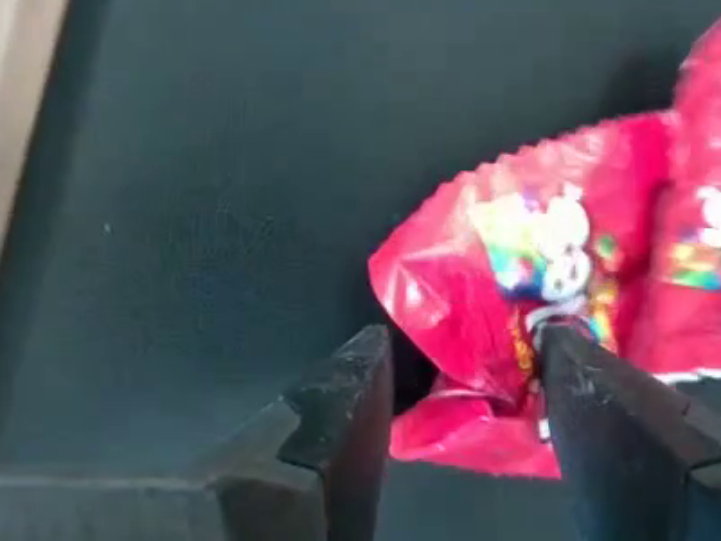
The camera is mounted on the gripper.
camera-to-spot at (205, 362) distance ... 11.3 centimeters
direct distance the spot at (671, 308)–the spot at (489, 259) ... 3.5 centimeters
deeper of the spot at (342, 374) and the spot at (693, 17) ... The spot at (693, 17)
range to the spot at (319, 500) ... 5.6 centimeters
the spot at (160, 137) z-depth ... 10.5 centimeters
3D distance between the spot at (342, 374) and the spot at (319, 500) ... 2.8 centimeters
the spot at (489, 259) depth from viewpoint ... 9.9 centimeters
the spot at (205, 362) to the spot at (693, 17) straight line ... 12.0 centimeters
